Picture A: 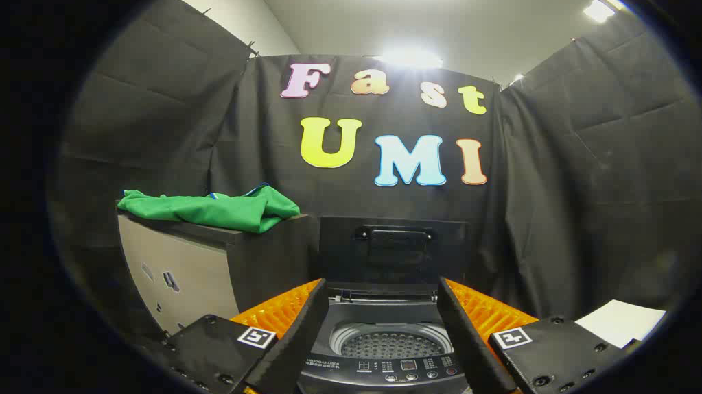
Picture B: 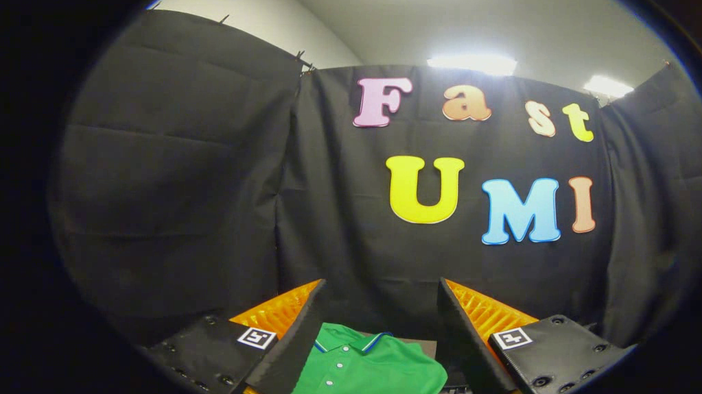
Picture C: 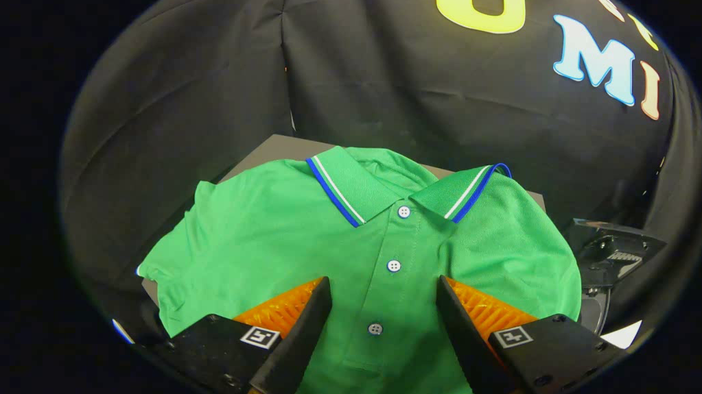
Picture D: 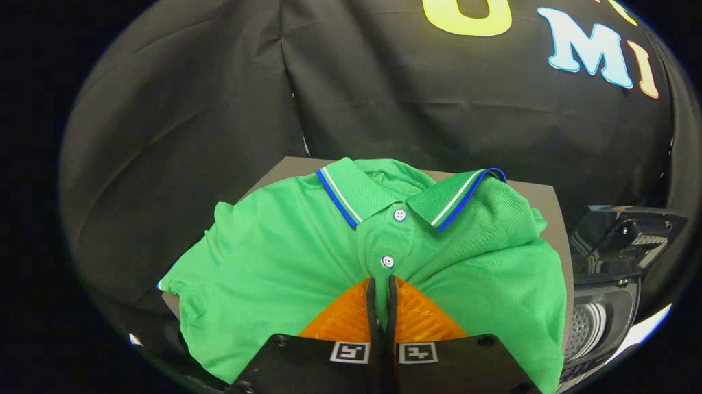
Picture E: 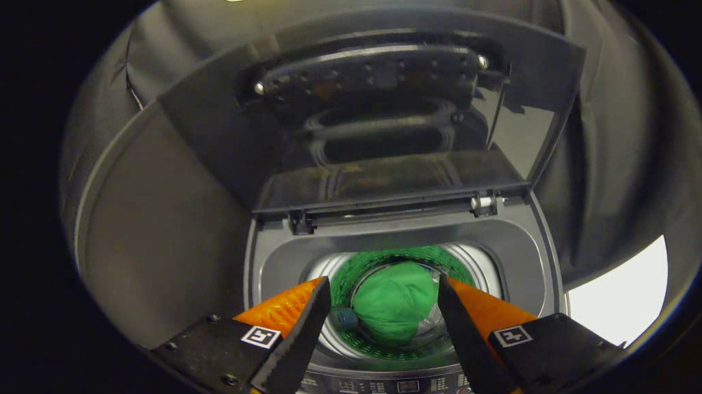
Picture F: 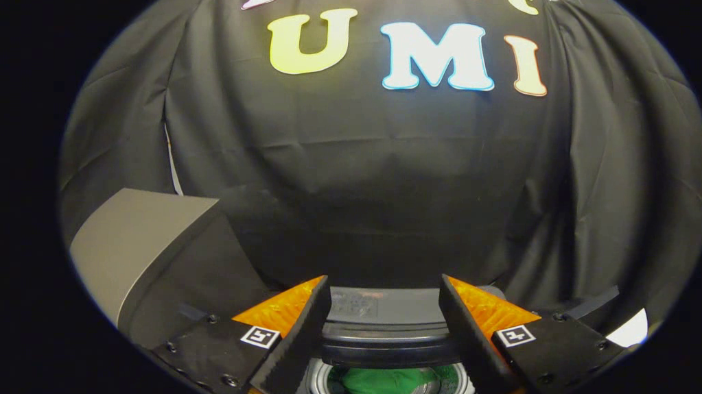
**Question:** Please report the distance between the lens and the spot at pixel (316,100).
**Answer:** 65.8cm

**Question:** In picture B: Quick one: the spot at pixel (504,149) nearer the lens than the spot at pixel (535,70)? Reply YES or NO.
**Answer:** YES

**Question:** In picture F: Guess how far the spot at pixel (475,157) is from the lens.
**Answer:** 64.9cm

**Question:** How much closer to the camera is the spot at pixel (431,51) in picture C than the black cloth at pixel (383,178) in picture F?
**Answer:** 25.6cm

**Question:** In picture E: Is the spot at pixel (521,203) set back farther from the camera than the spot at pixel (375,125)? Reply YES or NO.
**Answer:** YES

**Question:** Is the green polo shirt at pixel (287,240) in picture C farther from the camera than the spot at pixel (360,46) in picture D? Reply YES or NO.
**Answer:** NO

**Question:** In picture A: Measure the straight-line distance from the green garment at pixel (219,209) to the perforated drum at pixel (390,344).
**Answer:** 39.1cm

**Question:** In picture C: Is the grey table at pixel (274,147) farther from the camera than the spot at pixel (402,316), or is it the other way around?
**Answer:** the grey table at pixel (274,147)

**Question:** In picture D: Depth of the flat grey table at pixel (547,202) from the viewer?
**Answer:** 16.1cm

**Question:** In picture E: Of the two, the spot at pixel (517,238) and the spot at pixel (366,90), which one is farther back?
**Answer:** the spot at pixel (517,238)

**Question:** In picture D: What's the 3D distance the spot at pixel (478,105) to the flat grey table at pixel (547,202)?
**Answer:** 54.6cm

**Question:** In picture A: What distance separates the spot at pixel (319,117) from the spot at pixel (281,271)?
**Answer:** 98.6cm

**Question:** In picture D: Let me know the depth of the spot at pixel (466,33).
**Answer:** 39.9cm

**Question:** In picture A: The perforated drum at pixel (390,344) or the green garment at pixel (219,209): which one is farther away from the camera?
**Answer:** the perforated drum

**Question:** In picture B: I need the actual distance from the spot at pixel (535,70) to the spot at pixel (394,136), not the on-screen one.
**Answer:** 213.2cm

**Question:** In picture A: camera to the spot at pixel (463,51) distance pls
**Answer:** 166.4cm

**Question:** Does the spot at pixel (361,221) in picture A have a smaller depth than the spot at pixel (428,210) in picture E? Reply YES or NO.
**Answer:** NO

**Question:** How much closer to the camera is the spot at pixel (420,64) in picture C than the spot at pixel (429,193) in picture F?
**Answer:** 21.0cm

